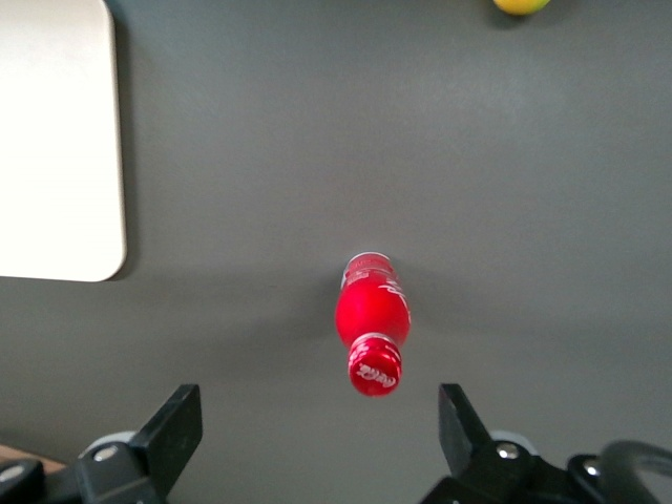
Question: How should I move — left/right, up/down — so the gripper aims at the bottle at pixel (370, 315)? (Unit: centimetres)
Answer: Translate 2.5 cm right and 1.0 cm up.

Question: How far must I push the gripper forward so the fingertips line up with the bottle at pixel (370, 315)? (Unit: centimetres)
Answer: 7.0 cm ahead.

